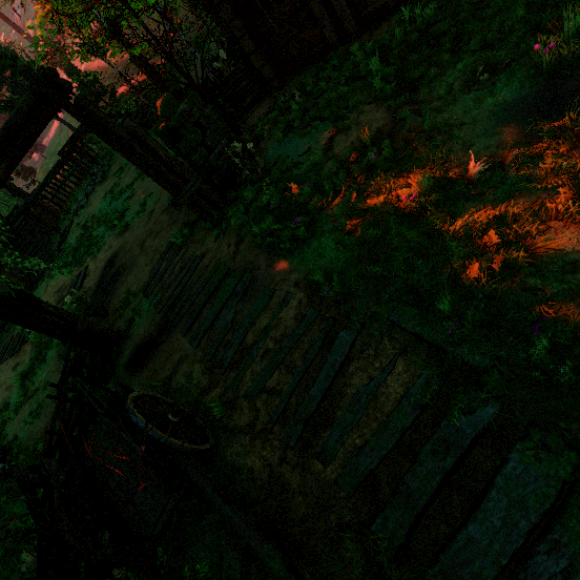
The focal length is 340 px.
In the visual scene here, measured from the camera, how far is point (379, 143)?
5.02 m

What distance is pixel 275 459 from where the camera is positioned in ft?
11.7

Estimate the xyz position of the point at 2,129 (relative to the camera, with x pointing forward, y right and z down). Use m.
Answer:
(5.15, -4.44, -2.47)

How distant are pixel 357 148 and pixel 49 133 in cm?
5454

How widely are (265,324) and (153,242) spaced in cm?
575

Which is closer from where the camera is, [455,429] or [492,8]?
[455,429]

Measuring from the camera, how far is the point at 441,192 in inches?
148

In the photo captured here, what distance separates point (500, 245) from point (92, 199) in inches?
678

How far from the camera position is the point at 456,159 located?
399 centimetres

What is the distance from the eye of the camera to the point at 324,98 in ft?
22.3

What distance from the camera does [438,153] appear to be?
414 centimetres

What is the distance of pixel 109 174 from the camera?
16041 mm

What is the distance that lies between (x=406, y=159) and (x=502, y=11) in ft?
7.97

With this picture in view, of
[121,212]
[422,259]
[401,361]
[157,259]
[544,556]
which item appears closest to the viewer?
[544,556]

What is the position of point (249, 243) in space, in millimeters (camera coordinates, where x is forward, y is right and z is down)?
(5998, -728, -825)

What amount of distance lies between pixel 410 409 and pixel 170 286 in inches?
222

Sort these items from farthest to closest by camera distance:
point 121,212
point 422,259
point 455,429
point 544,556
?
point 121,212 → point 422,259 → point 455,429 → point 544,556

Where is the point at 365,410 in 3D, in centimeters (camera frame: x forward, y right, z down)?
(326, 73, 118)

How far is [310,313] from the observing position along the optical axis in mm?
4302

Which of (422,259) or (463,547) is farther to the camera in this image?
(422,259)

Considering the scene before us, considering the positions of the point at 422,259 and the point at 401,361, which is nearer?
the point at 401,361

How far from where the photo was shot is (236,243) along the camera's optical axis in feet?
20.7

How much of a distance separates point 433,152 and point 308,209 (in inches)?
71.6
